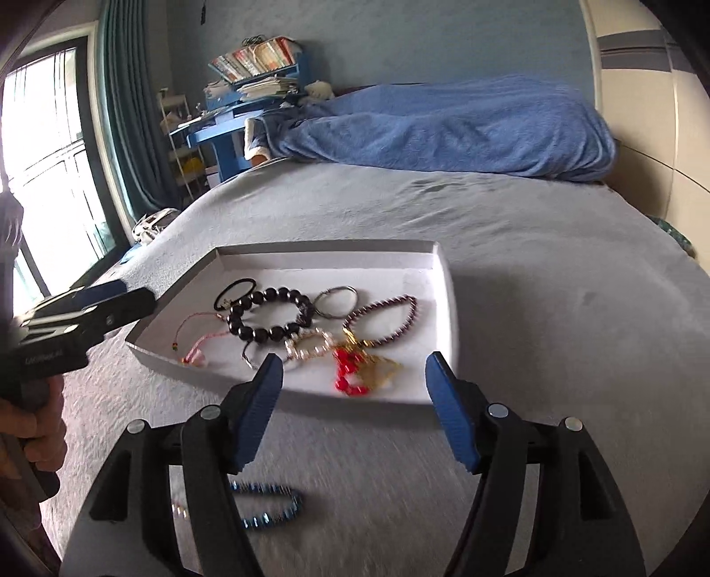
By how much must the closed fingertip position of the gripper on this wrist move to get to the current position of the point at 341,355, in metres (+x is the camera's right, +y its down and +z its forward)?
(-0.008, 0.010, 0.067)

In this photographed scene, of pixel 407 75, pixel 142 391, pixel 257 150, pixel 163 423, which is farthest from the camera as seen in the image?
pixel 407 75

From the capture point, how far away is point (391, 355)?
0.686ft

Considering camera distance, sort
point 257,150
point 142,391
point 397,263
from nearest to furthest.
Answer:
point 142,391 → point 397,263 → point 257,150

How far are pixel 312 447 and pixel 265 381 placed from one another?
3.49 inches

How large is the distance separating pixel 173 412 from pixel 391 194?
1.703 ft

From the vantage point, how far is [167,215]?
1.388m

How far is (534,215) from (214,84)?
2015 millimetres

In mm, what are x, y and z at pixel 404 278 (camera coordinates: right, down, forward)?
(55, -13, 286)

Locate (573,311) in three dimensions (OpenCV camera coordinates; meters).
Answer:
(0.230, 0.021, 0.213)

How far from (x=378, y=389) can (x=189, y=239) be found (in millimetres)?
486

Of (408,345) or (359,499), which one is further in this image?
(408,345)

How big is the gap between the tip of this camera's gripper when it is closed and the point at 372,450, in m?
0.067

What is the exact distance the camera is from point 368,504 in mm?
120

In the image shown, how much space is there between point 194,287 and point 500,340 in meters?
0.343

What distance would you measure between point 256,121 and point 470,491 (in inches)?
46.35

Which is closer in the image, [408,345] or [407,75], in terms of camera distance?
[408,345]

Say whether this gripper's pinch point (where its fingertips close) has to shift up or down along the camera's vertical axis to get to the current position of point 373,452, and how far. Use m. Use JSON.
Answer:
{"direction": "down", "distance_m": 0.063}

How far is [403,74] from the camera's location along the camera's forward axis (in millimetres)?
1228

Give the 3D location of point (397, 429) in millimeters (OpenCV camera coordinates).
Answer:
(29, 89, 158)

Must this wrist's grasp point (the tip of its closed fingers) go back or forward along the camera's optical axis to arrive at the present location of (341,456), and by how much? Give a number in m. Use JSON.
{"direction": "forward", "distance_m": 0.019}

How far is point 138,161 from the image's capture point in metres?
1.308

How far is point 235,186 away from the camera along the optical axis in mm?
701

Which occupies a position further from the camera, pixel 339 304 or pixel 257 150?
pixel 257 150

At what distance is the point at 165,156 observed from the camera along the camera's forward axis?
154.0 centimetres

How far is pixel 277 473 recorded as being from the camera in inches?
5.49

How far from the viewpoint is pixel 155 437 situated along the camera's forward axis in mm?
60
